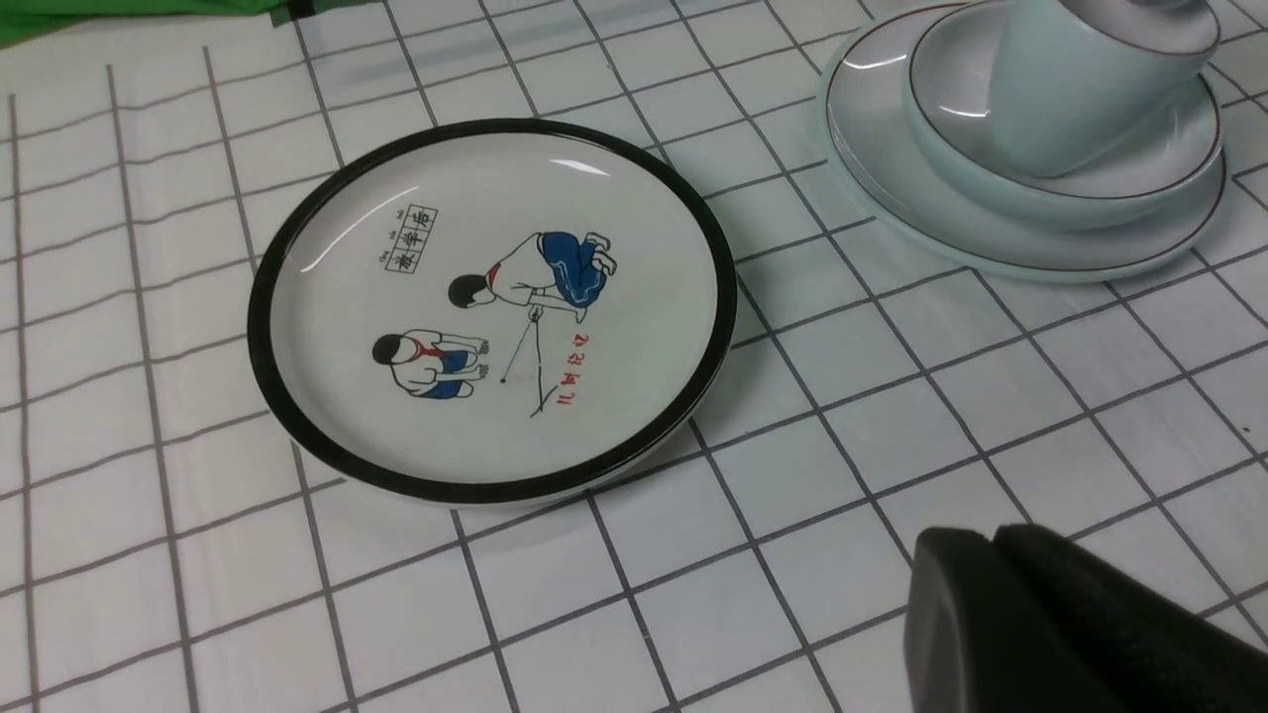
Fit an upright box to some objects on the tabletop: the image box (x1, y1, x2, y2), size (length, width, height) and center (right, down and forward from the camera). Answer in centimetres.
- white plate with black rim: [248, 119, 737, 506]; [17.7, 17.6, 2.3]; [-5.2, -2.1, 35.6] cm

